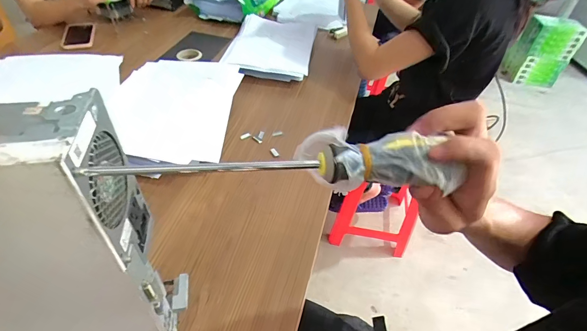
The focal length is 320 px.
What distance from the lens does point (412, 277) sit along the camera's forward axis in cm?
125.7

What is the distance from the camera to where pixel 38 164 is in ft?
0.576

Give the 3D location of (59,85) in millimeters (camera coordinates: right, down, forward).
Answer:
(-568, -193, 780)

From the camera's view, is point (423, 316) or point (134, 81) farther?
point (423, 316)

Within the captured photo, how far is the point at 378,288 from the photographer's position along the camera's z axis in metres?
1.204

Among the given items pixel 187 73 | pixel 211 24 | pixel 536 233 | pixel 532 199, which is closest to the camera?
pixel 536 233

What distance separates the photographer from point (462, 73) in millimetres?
903

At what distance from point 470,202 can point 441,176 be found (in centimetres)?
4.7

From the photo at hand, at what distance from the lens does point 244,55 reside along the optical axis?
37.57 inches

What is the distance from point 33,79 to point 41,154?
80.0cm

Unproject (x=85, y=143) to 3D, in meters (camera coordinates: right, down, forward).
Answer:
(-0.135, -0.014, 0.209)

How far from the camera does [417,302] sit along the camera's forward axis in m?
1.189

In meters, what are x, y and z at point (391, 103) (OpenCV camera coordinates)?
(0.309, -0.194, 1.015)

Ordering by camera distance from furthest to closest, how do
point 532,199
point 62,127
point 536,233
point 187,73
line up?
1. point 532,199
2. point 187,73
3. point 536,233
4. point 62,127

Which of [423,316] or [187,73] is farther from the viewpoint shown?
[423,316]

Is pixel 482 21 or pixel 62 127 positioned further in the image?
pixel 482 21

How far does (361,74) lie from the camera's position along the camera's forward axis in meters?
0.842

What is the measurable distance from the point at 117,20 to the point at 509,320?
1626mm

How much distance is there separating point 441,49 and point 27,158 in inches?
32.72

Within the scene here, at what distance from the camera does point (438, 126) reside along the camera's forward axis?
0.229m

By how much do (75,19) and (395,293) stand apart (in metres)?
1.419

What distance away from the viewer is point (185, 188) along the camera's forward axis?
57.7 centimetres

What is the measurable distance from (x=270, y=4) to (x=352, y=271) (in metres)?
0.990
